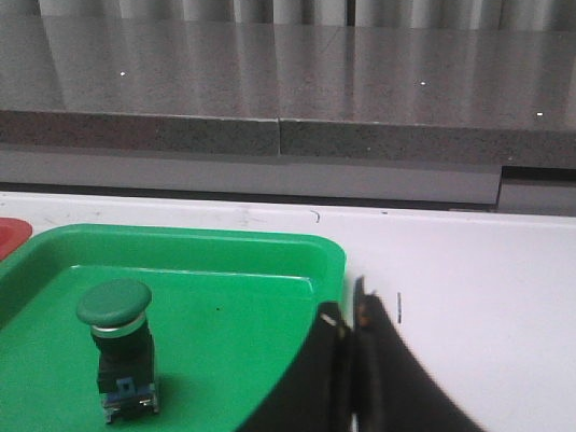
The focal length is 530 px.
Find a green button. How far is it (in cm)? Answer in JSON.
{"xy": [113, 304], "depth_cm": 28.5}
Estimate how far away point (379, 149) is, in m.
0.52
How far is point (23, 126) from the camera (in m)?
0.54
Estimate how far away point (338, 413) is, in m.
0.07
